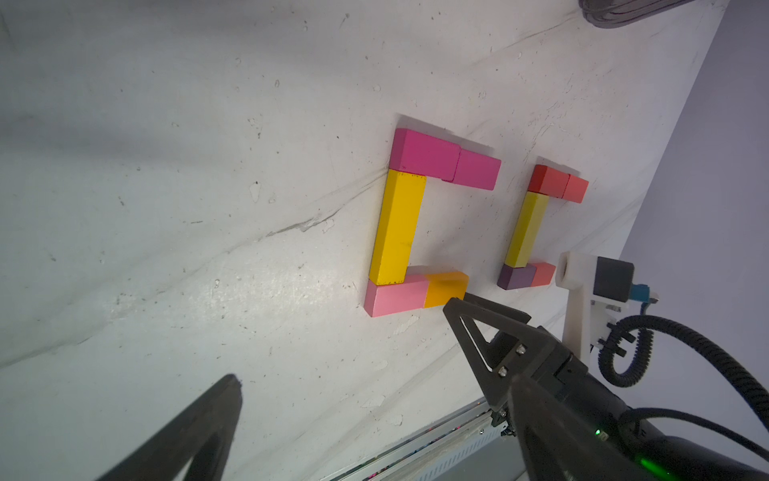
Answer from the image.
fingers to the salmon block near (542,274) forward along the gripper's pointing direction (millimeters) = 255
the orange block near (445,287) vs the purple block near (516,277) closer to fingers = orange block
side offset from the jaws to the salmon block near (542,274) (millimeters; use signs: + is left) = -233
